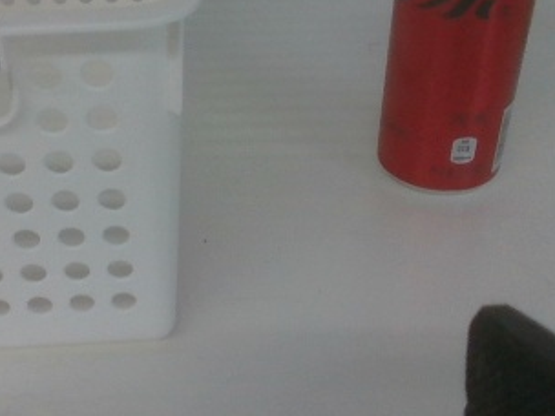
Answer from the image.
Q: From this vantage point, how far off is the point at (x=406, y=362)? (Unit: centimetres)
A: About 29.9 cm from the camera.
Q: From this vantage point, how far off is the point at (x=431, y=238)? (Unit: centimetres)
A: About 35.7 cm from the camera.
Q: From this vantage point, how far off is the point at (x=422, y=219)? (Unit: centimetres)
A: About 36.7 cm from the camera.
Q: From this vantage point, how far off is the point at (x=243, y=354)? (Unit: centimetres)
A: About 29.9 cm from the camera.
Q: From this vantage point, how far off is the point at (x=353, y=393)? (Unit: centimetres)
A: About 28.7 cm from the camera.
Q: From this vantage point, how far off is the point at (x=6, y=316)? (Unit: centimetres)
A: About 29.3 cm from the camera.
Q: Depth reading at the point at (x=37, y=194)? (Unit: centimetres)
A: Around 25.3 cm.
